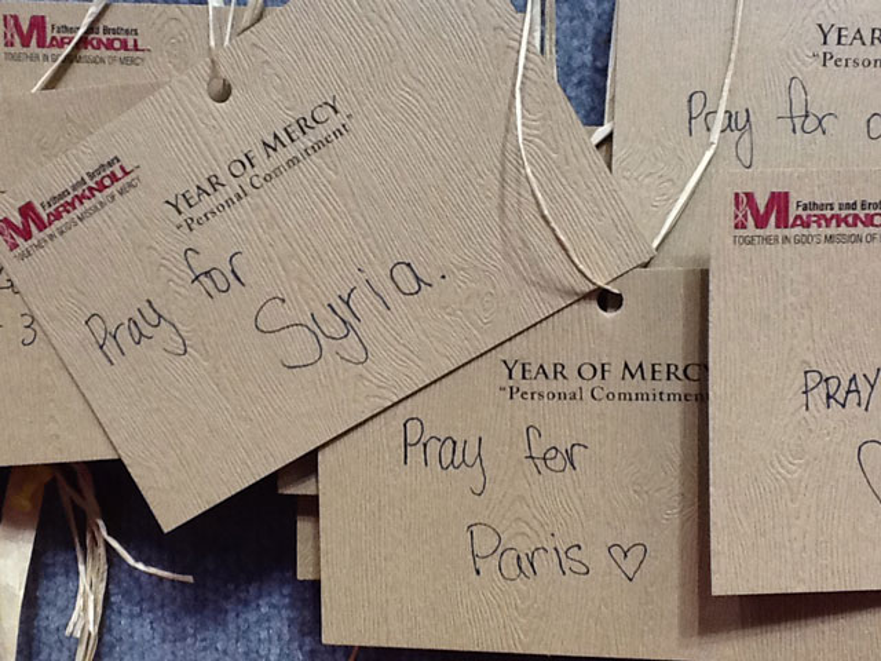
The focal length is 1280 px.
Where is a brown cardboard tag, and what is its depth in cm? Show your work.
Position in the image: (532, 493)
Opposite edges: (325, 639), (705, 366)
Span in the image = √((705 − 325)² + (639 − 366)²) = 468 px
Real span ≈ 8.5 cm
Depth = focal length × real span / span in the image = 1280 × 8.5 / 468 = 23.2 cm
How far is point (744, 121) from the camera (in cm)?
23.2
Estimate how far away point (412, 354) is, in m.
0.229
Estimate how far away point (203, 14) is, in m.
0.238
